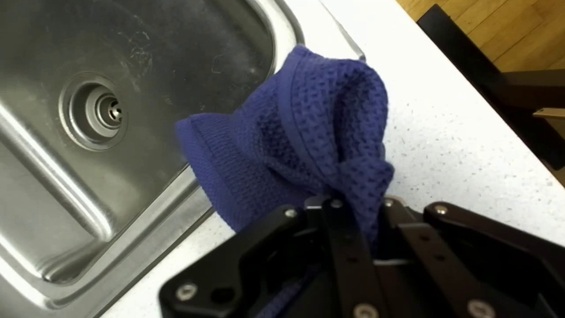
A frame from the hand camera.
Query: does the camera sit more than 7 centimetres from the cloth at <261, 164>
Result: Yes
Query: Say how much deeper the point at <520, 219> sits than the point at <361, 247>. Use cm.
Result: Roughly 17.1 centimetres
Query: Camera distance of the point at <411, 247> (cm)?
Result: Roughly 9.3 centimetres
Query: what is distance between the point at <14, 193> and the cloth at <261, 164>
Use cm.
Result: Roughly 46.6 centimetres
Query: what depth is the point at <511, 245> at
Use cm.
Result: Roughly 9.8 centimetres
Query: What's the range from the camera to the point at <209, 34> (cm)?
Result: Roughly 41.3 centimetres
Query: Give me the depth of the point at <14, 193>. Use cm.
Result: Roughly 44.7 centimetres
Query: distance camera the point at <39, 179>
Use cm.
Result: Roughly 48.1 centimetres
